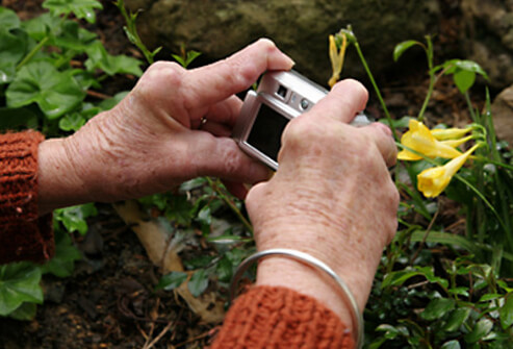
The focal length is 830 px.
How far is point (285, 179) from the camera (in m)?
0.429
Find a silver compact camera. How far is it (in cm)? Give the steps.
Position in the image: (276, 113)
Endpoints: (238, 144), (314, 82)
Size in the image = sqrt((314 - 238)^2 + (144 - 82)^2) = 98 px
Actual size: about 5.8 cm
Distance from the camera = focal length * actual size / size in the image = 830 * 5.8 / 98 = 49.1 cm
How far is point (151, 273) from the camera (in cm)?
68.9
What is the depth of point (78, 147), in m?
0.506
